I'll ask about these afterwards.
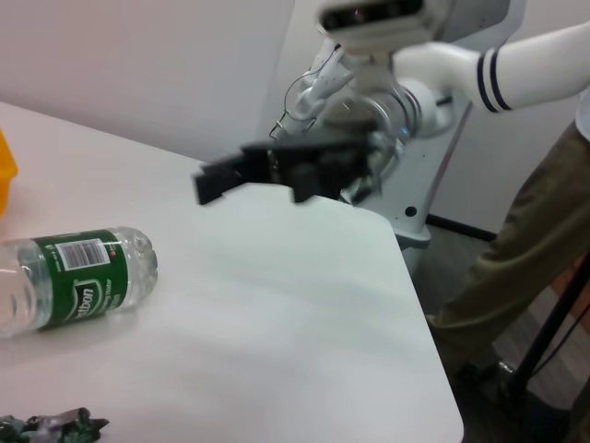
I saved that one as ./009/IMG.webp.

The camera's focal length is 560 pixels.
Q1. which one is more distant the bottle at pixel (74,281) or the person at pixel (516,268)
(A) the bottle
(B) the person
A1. B

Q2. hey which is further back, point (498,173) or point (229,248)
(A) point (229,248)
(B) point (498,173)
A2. B

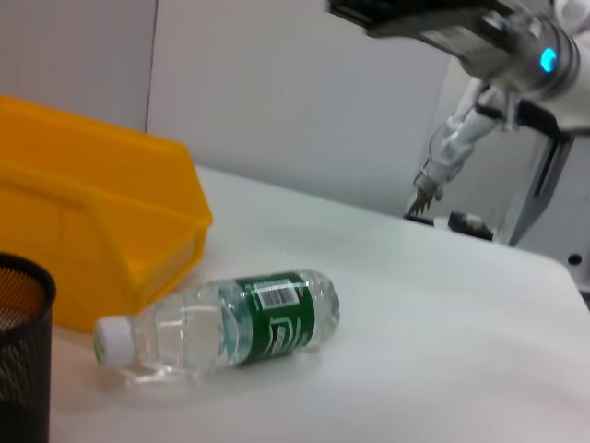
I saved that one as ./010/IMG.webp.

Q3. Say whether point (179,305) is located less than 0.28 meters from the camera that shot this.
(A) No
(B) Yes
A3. A

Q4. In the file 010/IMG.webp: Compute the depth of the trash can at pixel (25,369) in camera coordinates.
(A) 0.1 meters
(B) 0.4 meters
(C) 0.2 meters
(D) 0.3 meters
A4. D

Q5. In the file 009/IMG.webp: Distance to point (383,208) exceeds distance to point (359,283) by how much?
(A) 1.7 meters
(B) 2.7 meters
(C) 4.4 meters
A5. A

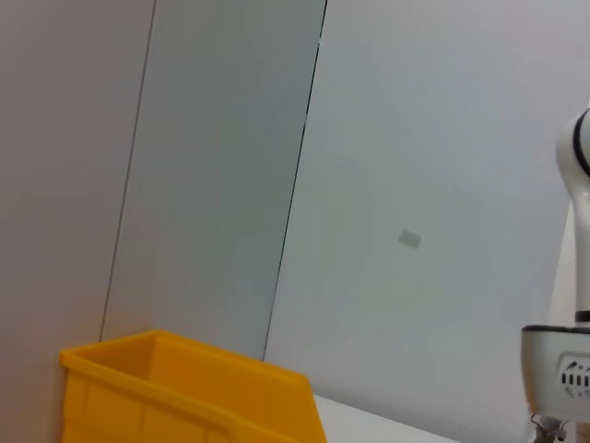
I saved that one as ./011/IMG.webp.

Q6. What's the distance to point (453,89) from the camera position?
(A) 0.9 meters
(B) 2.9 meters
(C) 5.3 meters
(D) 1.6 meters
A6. A

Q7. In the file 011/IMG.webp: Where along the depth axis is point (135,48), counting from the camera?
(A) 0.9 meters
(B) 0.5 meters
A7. B

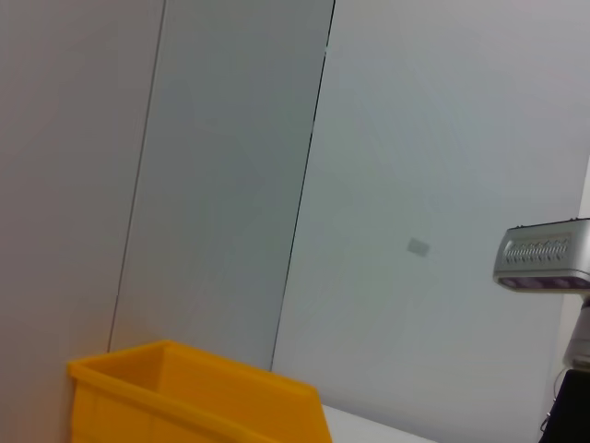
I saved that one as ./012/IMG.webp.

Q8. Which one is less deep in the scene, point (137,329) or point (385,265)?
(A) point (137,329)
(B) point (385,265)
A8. A

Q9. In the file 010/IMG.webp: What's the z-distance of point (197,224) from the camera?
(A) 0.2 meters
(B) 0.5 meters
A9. B

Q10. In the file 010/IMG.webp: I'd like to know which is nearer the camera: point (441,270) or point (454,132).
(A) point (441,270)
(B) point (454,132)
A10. A

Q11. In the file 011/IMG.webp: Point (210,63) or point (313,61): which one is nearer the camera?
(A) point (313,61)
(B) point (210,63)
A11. B

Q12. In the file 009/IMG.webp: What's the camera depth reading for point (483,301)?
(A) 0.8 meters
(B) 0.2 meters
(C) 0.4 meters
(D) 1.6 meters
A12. D

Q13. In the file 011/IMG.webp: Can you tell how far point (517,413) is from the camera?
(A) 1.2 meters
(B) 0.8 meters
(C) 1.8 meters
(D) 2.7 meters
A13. B

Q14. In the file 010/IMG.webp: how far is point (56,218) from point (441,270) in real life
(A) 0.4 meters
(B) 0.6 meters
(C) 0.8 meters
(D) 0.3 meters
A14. A

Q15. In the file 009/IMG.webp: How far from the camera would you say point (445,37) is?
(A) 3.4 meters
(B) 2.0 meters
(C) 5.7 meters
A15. B

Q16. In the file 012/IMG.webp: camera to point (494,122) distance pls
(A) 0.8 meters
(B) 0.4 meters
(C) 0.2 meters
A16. A

